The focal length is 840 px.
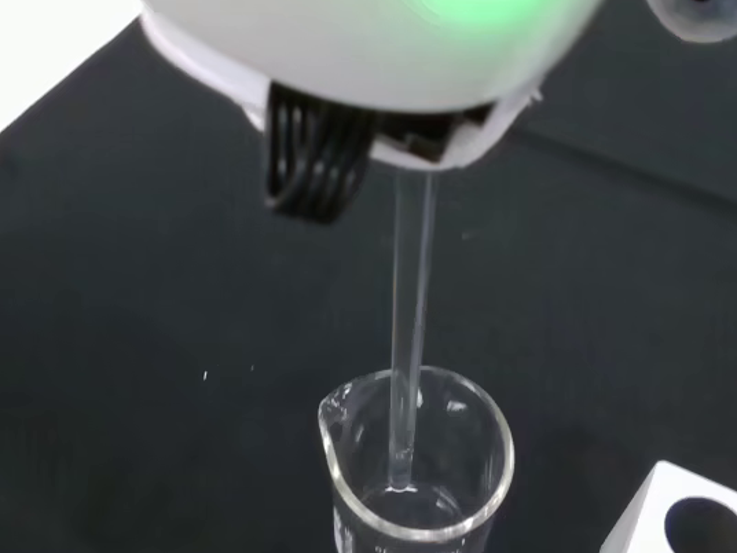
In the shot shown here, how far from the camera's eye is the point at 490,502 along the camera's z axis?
0.289m

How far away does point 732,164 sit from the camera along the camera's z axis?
534mm

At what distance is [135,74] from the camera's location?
579 millimetres

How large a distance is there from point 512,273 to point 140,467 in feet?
0.737

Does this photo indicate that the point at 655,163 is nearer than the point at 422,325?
No

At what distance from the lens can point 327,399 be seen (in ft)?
1.050

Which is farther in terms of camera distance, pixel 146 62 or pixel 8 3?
pixel 8 3

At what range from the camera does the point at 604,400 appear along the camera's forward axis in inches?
16.78

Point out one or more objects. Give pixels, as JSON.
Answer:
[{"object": "thin glass rod", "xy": [409, 330]}, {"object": "small clear glass beaker", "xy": [418, 498]}]

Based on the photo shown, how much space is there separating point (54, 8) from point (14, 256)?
106.3 cm

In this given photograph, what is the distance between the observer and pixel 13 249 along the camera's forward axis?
0.480 metres

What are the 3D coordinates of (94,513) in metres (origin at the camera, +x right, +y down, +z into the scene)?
(-0.125, 0.109, 0.384)

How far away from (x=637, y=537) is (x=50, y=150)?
41.4 centimetres

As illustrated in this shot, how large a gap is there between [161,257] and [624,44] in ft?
1.191

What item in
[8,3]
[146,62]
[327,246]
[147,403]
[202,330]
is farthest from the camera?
[8,3]

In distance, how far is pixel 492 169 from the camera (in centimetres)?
52.8

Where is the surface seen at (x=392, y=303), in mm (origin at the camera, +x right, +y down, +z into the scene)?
(13, 15, 462)

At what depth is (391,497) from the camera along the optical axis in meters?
0.388
